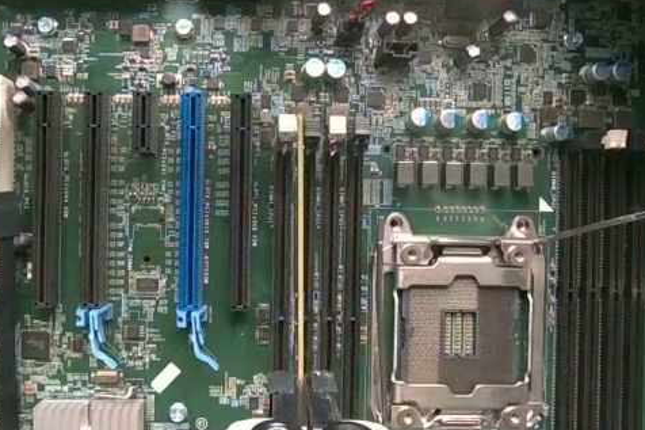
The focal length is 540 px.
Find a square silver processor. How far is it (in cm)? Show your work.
Location: (469, 338)
Endpoints: (371, 332), (544, 332)
Size in the image = 544 - 371 = 173 px
Physical size ≈ 7.6 cm
Depth = focal length * physical size / size in the image = 540 * 7.6 / 173 = 23.7 cm
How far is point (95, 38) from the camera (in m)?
0.229
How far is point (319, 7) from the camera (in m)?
0.220
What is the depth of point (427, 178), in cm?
22.6
